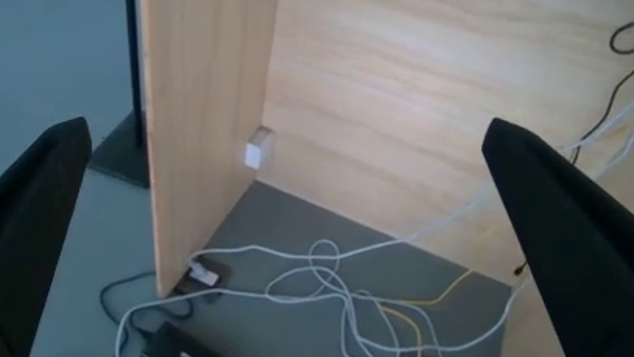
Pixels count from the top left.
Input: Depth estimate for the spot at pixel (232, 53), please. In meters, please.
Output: roughly 0.977 m
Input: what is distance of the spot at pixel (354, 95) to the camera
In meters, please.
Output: roughly 1.206 m
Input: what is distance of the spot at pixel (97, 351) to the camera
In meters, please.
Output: roughly 1.078 m
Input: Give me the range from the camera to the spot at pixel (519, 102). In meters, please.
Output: roughly 1.089 m
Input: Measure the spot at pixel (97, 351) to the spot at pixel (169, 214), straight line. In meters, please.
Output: roughly 0.372 m
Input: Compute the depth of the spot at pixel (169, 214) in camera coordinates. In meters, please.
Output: roughly 0.978 m
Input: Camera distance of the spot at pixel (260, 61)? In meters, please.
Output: roughly 1.148 m
